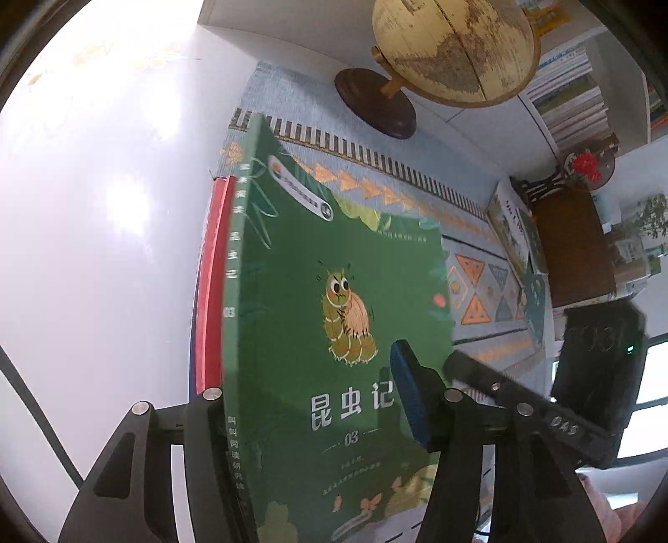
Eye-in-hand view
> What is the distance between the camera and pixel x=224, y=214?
12.5 centimeters
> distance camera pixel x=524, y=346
38.6 centimeters
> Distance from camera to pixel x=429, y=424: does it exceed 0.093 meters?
no
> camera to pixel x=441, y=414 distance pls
7.3 centimeters
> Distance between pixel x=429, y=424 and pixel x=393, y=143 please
31.7 centimeters
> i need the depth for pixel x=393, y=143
29.2 centimeters
